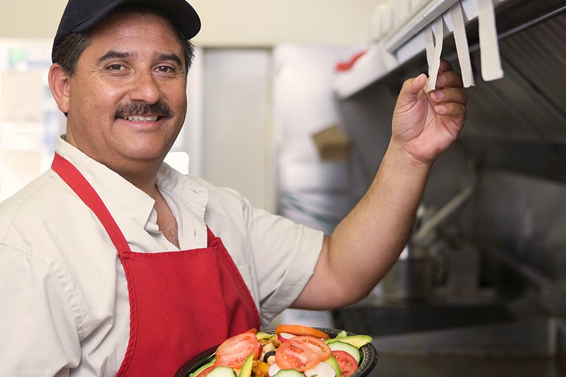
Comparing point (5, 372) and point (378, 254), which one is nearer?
point (5, 372)

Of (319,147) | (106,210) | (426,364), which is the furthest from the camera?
(319,147)

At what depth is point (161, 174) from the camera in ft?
4.86

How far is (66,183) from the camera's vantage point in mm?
1241

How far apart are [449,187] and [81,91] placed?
8.53ft

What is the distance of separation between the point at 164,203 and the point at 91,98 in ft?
0.96

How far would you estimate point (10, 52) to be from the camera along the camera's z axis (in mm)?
3770

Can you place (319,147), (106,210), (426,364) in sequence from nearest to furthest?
(106,210) → (426,364) → (319,147)

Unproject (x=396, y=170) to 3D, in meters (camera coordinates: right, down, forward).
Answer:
(0.22, -0.04, 1.33)

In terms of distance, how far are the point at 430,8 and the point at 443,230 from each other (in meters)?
2.20

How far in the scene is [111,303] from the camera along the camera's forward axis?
1112 mm

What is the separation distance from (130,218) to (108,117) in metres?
0.19

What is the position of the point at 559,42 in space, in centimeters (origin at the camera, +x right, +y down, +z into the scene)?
(56, -30, 137)

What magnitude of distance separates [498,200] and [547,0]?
7.69 feet

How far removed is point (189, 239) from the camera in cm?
136

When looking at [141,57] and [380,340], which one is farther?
[380,340]

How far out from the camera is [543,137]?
224 centimetres

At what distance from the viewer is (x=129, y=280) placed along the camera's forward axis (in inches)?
45.4

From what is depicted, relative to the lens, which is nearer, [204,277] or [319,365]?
[319,365]

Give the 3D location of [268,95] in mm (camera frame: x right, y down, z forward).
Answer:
(-82, -520, 3753)

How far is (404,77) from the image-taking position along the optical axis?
6.83ft

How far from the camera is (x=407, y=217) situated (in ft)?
4.55

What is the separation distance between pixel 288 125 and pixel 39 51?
60.0 inches
